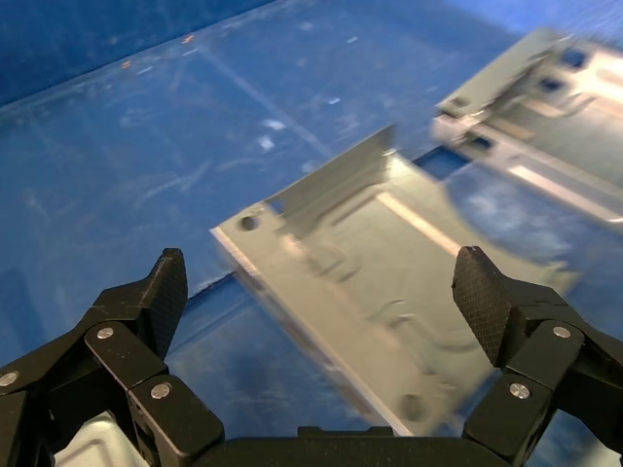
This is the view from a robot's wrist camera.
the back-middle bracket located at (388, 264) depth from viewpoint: 18.8 centimeters
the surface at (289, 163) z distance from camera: 23.4 centimeters
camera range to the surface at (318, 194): 20.3 centimeters
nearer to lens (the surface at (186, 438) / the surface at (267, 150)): the surface at (186, 438)
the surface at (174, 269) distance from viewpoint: 14.4 centimeters
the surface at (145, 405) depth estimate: 7.9 centimeters
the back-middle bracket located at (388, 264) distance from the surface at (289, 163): 8.3 centimeters
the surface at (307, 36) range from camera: 31.9 centimeters
